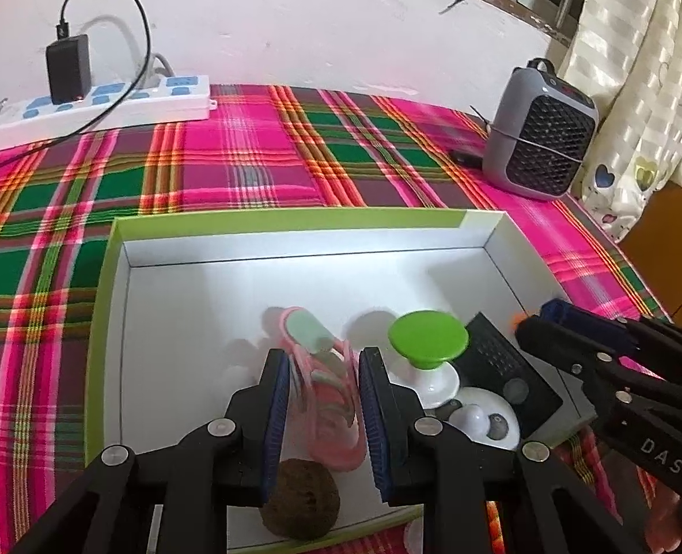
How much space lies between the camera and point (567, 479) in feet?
0.18

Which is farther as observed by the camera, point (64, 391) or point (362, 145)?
point (362, 145)

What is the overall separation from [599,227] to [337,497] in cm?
44.3

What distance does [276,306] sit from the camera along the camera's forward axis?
0.18 meters

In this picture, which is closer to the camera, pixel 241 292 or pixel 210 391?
pixel 210 391

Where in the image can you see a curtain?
(658, 50)

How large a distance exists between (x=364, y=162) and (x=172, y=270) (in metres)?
0.20

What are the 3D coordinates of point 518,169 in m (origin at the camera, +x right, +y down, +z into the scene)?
(0.176, -0.105, 0.307)

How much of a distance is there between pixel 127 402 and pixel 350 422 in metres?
0.09

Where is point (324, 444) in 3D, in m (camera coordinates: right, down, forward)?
(-0.005, 0.058, 0.113)

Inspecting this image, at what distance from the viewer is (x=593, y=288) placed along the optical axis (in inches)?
10.36

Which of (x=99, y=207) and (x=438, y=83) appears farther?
(x=438, y=83)

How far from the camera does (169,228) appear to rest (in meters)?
0.16

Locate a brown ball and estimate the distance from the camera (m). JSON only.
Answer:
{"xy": [303, 506], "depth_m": 0.097}

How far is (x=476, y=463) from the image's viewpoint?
0.213 feet

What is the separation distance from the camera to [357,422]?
0.393 feet

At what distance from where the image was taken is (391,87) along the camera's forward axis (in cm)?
46.3

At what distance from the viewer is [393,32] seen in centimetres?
39.8

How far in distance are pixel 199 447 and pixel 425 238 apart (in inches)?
7.35

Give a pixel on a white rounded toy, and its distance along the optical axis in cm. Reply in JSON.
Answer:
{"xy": [488, 420], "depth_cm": 13.1}

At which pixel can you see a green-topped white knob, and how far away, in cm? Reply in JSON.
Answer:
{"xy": [427, 339], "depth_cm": 14.2}

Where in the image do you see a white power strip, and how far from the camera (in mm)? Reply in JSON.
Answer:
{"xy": [95, 106], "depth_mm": 245}
